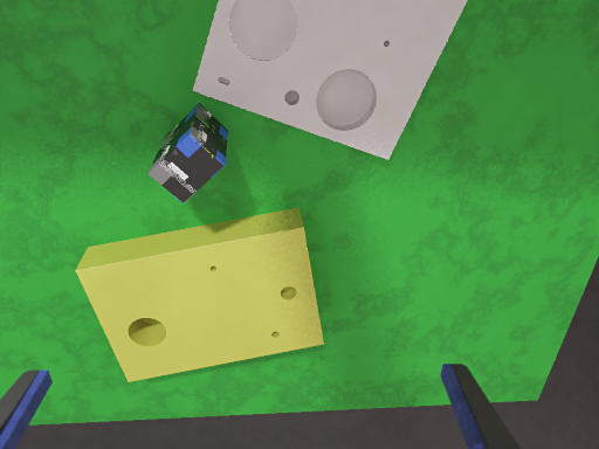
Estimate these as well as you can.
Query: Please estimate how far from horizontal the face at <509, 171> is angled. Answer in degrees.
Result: 0 degrees
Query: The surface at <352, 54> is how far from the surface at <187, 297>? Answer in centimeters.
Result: 26 centimeters
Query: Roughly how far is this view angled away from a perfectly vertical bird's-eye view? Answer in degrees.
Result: 29 degrees
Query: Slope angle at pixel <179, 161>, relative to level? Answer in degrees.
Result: 0 degrees
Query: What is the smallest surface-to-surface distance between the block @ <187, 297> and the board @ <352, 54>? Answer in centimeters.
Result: 7 centimeters
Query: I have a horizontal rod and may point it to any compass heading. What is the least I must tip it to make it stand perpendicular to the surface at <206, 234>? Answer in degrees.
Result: 0 degrees
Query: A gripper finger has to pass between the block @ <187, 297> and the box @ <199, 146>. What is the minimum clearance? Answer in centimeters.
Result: 6 centimeters
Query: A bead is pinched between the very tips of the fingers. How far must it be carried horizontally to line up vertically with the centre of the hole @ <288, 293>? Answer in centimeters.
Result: 18 centimeters
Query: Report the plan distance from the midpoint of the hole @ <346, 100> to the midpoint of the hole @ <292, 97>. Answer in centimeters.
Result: 4 centimeters
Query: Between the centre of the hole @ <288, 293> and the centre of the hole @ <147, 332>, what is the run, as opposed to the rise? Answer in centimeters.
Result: 14 centimeters
